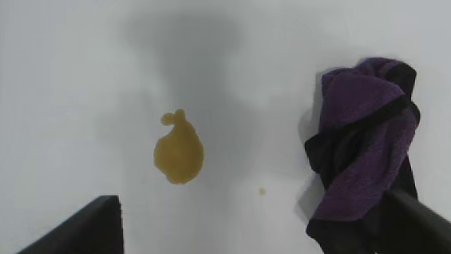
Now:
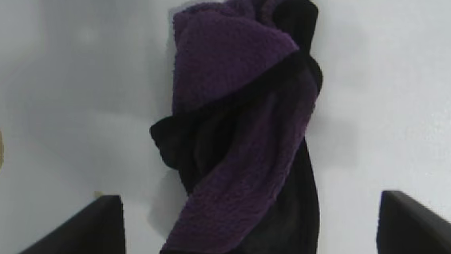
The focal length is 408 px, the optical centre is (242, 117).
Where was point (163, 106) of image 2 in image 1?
[308, 133]
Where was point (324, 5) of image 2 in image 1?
[420, 70]
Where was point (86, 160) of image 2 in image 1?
[255, 167]
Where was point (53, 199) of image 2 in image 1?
[231, 192]
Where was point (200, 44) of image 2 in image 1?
[341, 90]
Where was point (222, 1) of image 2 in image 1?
[352, 67]
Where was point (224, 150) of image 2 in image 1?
[354, 157]
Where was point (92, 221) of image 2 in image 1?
on the gripper
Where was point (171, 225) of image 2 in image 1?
[309, 215]
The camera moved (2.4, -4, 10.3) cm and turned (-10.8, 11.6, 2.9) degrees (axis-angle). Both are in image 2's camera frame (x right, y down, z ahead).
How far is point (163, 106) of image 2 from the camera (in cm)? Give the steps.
In image 1: (308, 133)
Lens distortion: small
Without the rotation = (308, 133) rotated by (10.8, -11.6, -2.9) degrees = (224, 54)
Disparity in x = 224 - 163 = 61 px
Pixels from centre = 224 - 242 = -18 px
Depth = (focal length × move right - pixels from centre × move ahead) / disparity = (408 × 2.4 - (-18) × 10.3) / 61 = (979.2 - (-185.4)) / 61 = 1164.6 / 61 = 19.1 cm
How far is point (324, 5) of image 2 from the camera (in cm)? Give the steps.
In image 1: (420, 70)
Lens distortion: small
Without the rotation = (420, 70) rotated by (10.8, -11.6, -2.9) degrees = (329, -12)
Disparity in y = -12 - 5 = -17 px
Pixels from centre = -12 - 117 = -129 px
Depth = (focal length × move down - pixels from centre × move ahead) / disparity = (408 × (-4) - (-129) × 10.3) / (-17) = (-1632 - (-1328.7)) / (-17) = -303.3 / (-17) = 17.8 cm
